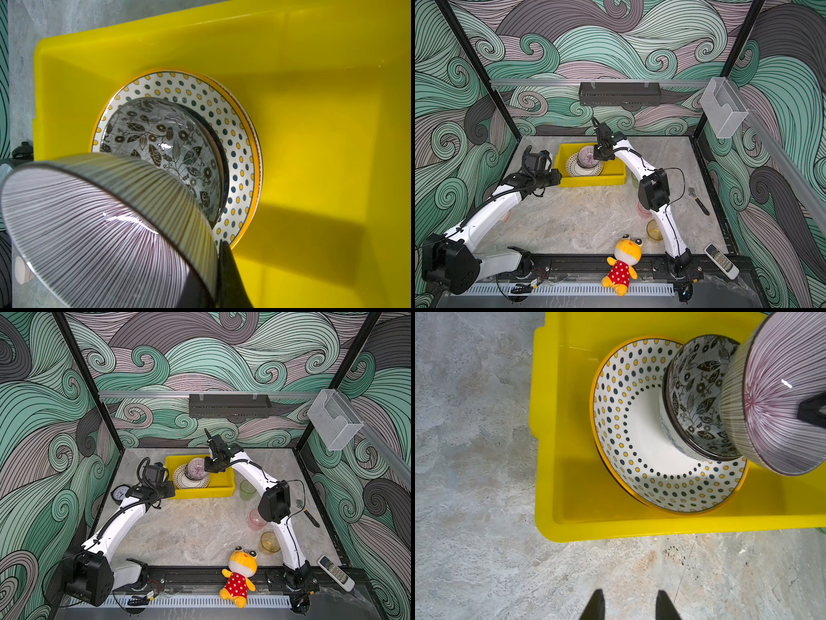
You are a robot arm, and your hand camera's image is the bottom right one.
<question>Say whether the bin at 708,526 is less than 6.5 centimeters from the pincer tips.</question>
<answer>No.</answer>
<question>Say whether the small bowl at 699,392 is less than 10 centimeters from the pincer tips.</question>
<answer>No.</answer>
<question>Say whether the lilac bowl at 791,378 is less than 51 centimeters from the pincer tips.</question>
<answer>Yes.</answer>
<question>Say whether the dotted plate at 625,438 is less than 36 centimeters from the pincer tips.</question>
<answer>Yes.</answer>
